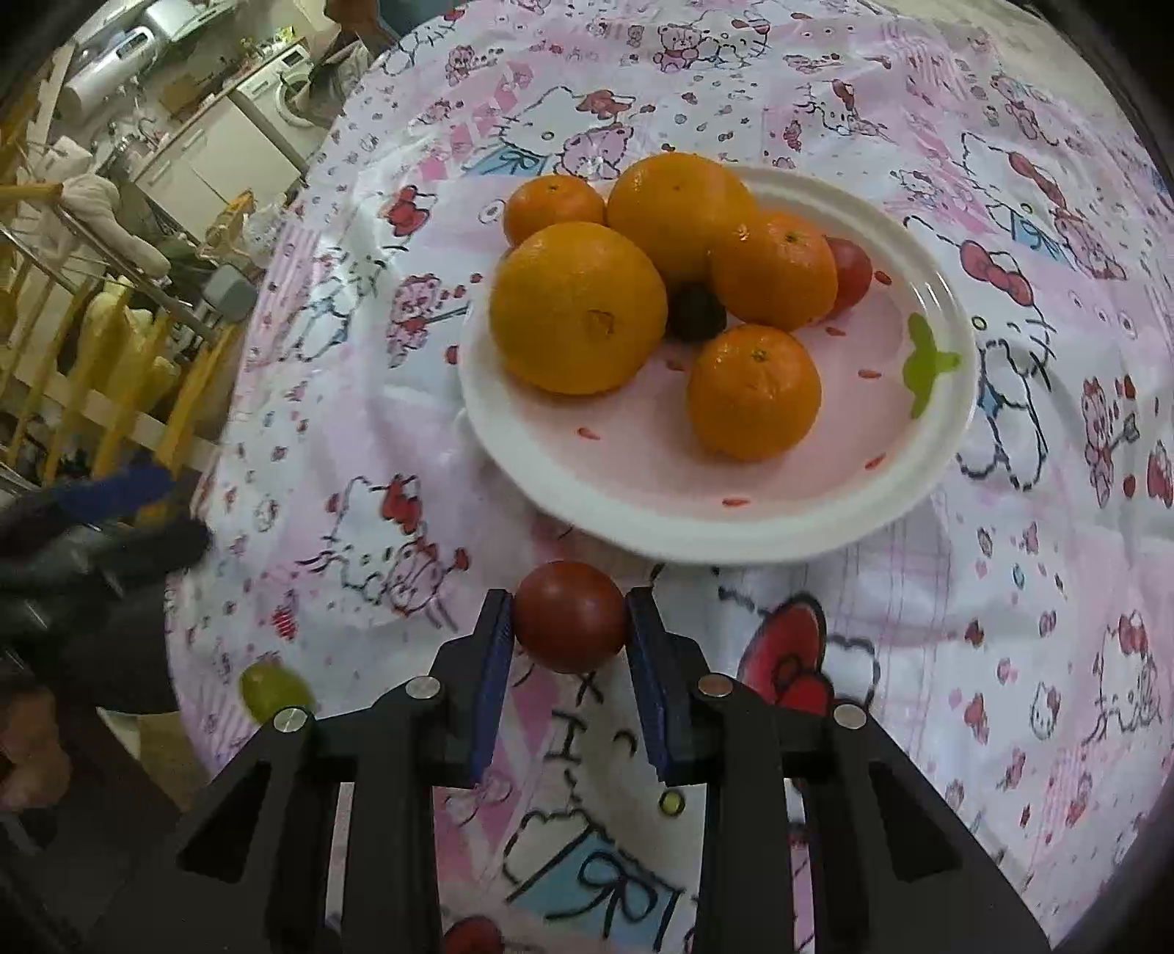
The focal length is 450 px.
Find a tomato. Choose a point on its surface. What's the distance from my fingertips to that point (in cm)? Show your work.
Where the fingertips would meet: at (572, 612), depth ≈ 12.9 cm
Tomato: at (571, 615), depth ≈ 10.5 cm
Ahead = object depth − fingertip depth = 10.5 − 12.9 = -2.4 cm
Right of the fingertips ≈ 0.0 cm
Down from the fingertips ≈ -0.6 cm
Total distance = √(ahead² + right² + down²) = √((-2.4)² + 0.0² + (-0.6)²) = 2.5 cm
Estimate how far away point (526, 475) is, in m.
0.134
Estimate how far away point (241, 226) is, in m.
1.270
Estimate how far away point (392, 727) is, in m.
0.063
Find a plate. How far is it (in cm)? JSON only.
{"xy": [705, 525], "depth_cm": 12.0}
